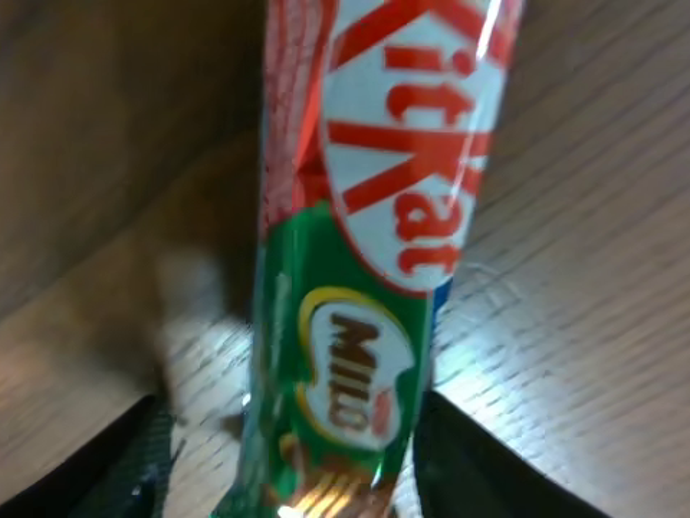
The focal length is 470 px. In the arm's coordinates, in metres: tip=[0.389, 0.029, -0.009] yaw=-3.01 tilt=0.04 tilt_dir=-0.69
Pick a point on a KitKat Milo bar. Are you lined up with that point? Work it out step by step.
KitKat Milo bar: at (385, 66)
Spot straight below the gripper: (286, 428)
Gap right in the picture ≈ 0.011 m
Gap up in the picture ≈ 0.068 m
Picture right, in the arm's axes = (cos(yaw), sin(yaw)) = (cos(-3.01), sin(-3.01)) = (-0.991, -0.131)
Picture up, in the arm's axes = (-sin(yaw), cos(yaw)) = (0.131, -0.991)
Move = gap right * picture right + gap up * picture up = 0.011 * (-0.991, -0.131) + 0.068 * (0.131, -0.991) = (-0.002, -0.069) m
Goal = tip + move = (0.389, 0.029) + (-0.002, -0.069) = (0.387, -0.040) m
Length of the move = sqrt((-0.002)^2 + (-0.069)^2) = 0.069 m
Lined up (within 0.02 m)? 0.069 >= 0.02, so no
